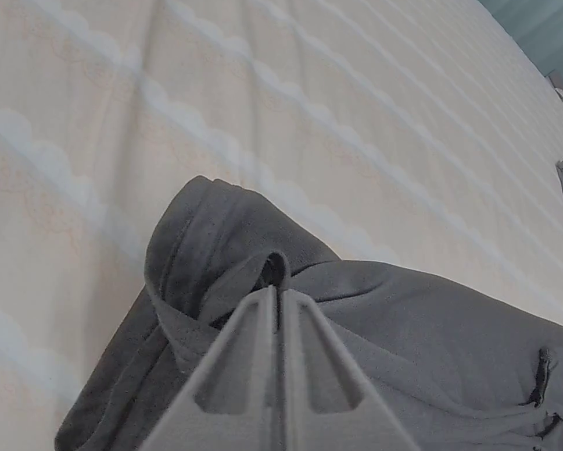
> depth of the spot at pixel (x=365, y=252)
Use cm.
The depth is 21 centimeters.
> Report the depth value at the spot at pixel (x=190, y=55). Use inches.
Estimated at 7 inches.
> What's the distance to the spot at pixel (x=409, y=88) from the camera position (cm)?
It's about 30 centimeters away.
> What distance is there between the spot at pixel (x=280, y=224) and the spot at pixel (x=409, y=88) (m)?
The distance is about 0.25 meters.
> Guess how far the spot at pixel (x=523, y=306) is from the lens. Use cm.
It's about 30 centimeters away.
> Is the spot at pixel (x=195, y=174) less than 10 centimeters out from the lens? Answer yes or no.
no
